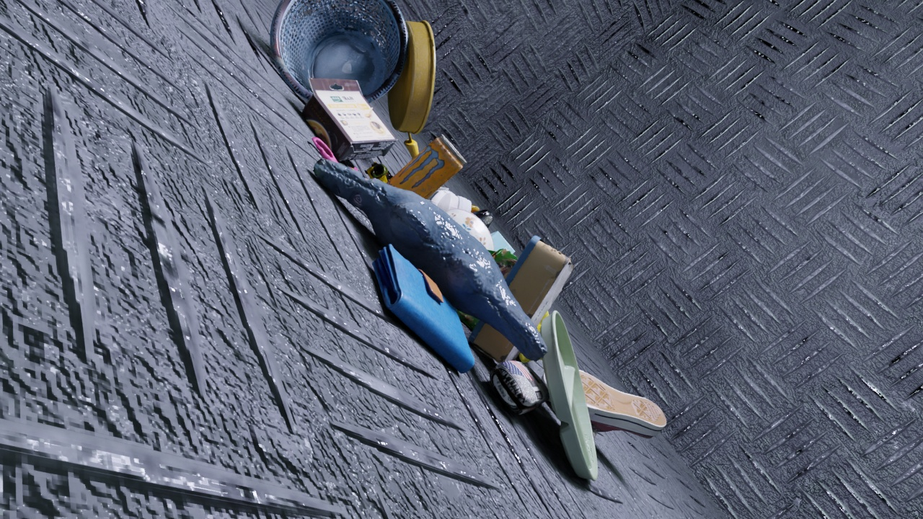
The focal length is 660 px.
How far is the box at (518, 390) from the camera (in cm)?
83.6
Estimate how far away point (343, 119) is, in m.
1.006
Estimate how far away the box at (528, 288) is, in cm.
89.3
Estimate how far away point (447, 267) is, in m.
0.775
